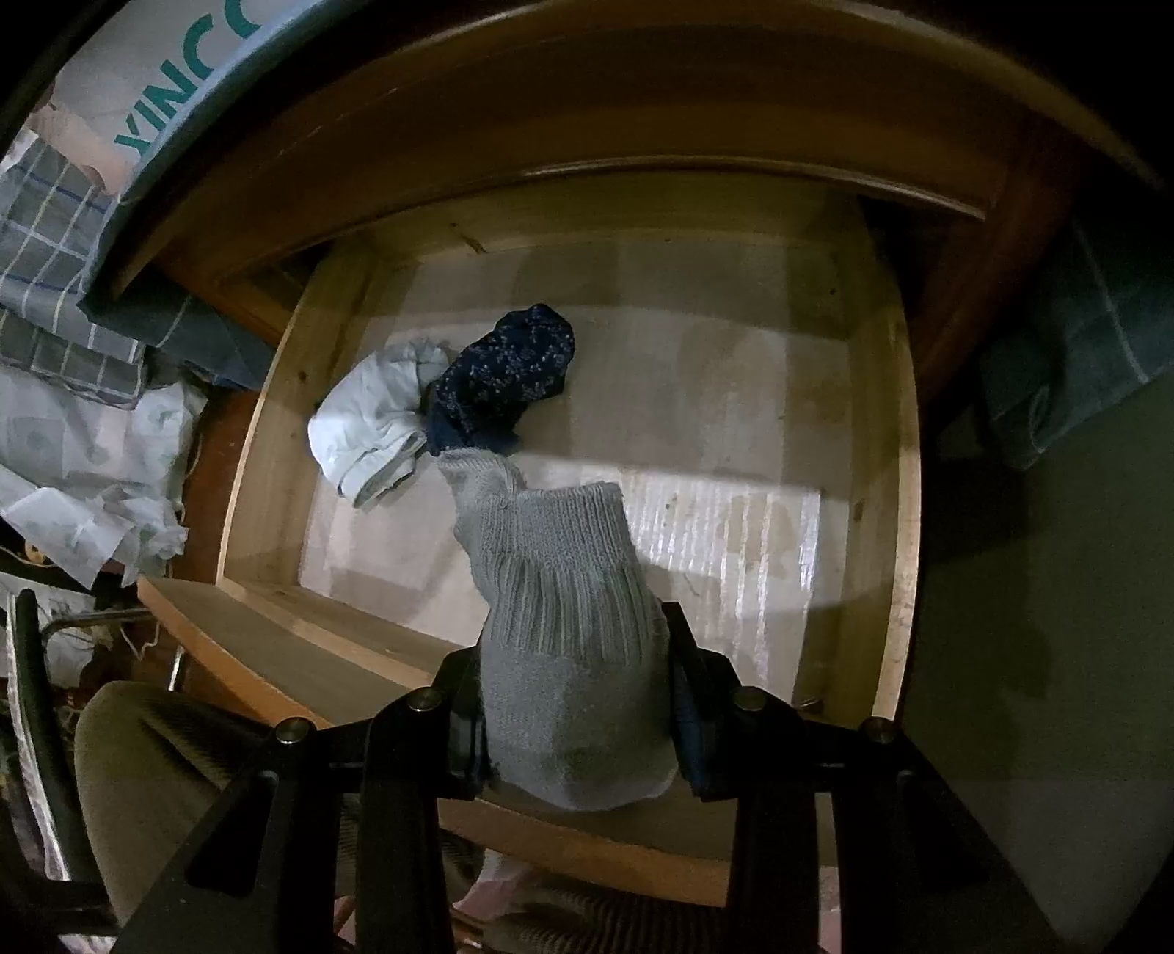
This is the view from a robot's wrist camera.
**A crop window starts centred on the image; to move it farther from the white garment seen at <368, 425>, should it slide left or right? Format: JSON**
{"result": "right"}

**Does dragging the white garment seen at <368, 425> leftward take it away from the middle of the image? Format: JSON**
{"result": "yes"}

